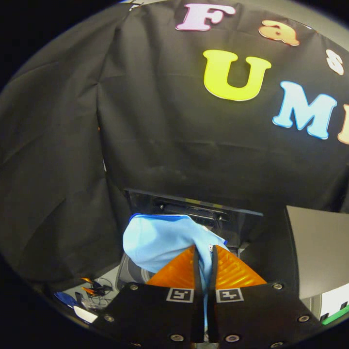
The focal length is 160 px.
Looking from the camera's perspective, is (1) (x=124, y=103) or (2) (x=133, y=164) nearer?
(1) (x=124, y=103)

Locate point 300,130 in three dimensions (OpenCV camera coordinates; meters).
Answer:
(0.653, -0.289, 0.624)

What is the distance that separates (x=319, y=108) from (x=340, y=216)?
65.9 centimetres

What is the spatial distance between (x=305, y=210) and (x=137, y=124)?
79.8 cm

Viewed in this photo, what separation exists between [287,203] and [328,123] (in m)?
0.70

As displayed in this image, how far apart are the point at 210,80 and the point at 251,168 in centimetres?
58.9

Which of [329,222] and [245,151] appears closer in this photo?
[329,222]

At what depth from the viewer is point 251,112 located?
2.207ft

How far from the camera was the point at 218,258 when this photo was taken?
0.11m

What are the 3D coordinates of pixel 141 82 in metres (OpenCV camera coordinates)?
(-0.177, -0.475, 0.602)

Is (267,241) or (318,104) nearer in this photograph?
(267,241)

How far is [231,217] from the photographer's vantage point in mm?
386

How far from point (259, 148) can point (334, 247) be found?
67.8 cm

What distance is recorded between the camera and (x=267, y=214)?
968 millimetres

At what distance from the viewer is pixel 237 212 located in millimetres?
370

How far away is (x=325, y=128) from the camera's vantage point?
1.782ft

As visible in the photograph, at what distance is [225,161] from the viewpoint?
32.63 inches

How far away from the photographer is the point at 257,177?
835 millimetres

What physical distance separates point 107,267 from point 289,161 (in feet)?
4.73

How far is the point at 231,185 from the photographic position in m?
0.90

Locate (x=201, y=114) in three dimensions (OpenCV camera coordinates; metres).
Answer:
(0.118, -0.340, 0.719)
